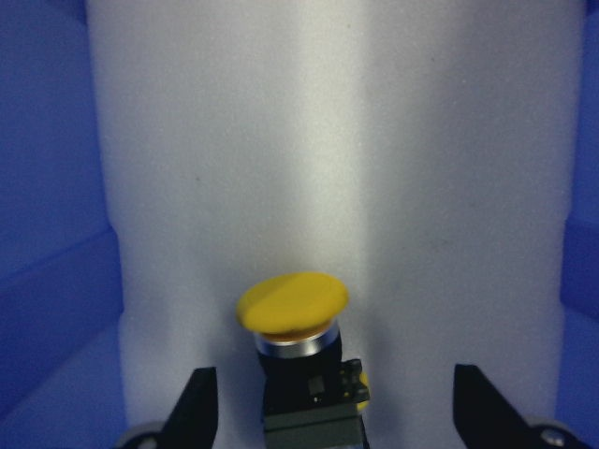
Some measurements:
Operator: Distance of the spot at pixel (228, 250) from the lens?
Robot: 16.6 cm
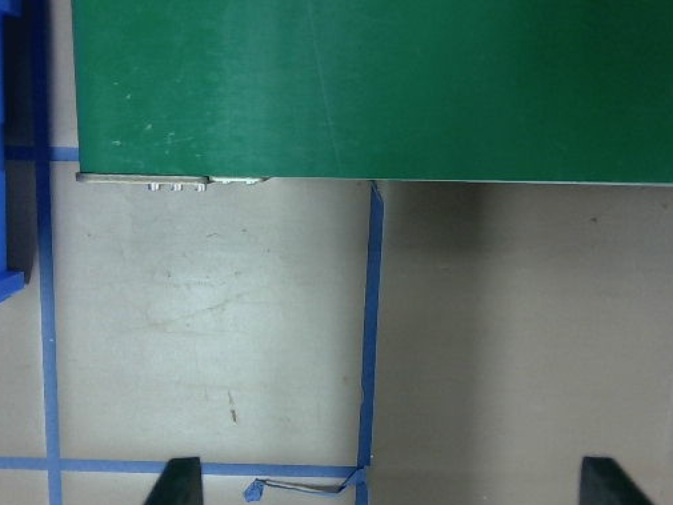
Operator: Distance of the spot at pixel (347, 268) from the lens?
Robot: 45.7 cm
